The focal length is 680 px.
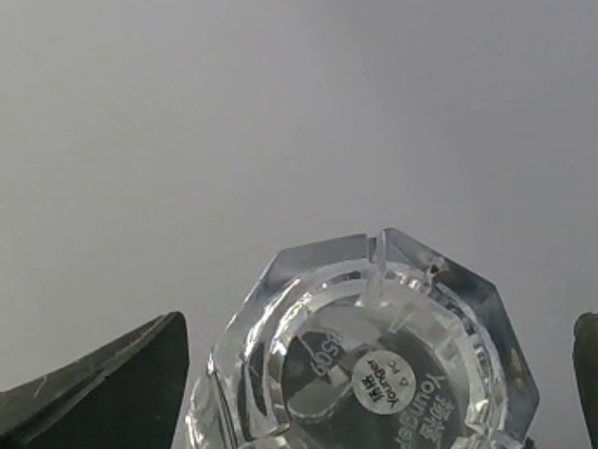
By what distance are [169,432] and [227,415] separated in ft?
0.043

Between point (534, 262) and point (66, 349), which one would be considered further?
point (66, 349)

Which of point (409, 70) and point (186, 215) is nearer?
point (409, 70)

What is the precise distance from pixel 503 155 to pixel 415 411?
0.543 metres

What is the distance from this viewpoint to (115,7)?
26.61 inches

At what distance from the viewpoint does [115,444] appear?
0.112 m

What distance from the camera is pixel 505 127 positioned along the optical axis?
0.628 metres

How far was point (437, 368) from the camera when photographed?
0.436 feet

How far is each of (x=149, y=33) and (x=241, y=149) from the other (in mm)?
138

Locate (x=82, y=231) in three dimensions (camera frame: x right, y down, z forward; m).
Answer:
(-0.223, 0.008, 0.742)

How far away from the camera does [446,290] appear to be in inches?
5.51

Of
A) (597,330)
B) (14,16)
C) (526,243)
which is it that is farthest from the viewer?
(14,16)

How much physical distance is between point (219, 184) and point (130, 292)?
15.7 centimetres

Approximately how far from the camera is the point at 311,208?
68.6 centimetres

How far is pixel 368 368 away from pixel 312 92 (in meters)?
0.547

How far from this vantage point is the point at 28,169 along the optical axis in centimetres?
73.7

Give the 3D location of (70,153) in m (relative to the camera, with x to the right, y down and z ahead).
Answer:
(-0.228, -0.071, 0.723)

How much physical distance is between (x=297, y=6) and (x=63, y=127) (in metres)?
0.266

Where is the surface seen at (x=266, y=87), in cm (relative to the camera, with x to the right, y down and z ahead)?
(-3.0, -13.0, 66.5)

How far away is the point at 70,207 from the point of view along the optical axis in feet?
2.420

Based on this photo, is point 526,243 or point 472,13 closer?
point 472,13

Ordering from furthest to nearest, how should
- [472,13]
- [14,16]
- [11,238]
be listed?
[11,238] → [14,16] → [472,13]

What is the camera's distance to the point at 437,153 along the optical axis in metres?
0.648
